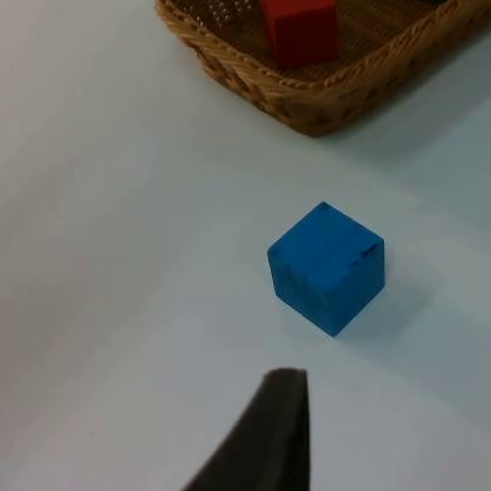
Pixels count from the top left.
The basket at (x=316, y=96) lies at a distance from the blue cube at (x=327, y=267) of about 5 inches.
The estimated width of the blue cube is 3 inches.
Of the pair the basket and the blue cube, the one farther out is the basket.
